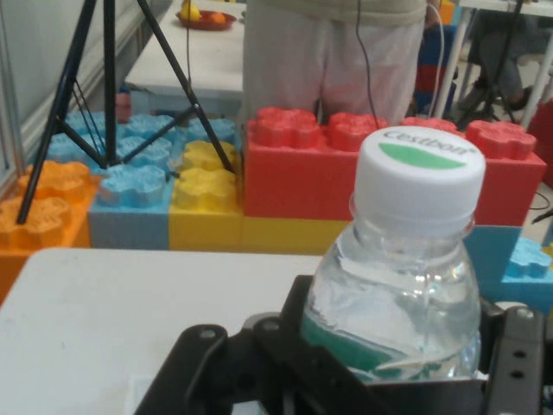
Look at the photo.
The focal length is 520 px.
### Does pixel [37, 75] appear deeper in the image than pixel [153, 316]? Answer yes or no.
Yes.

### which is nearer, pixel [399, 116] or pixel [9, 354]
Pixel [9, 354].

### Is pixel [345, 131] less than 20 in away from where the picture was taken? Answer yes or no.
No.

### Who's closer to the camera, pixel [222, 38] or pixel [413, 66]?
Pixel [413, 66].

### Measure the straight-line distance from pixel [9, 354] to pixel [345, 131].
26.6 in.

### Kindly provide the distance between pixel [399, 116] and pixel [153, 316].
29.1 in.

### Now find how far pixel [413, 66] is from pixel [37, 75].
37.4 in.

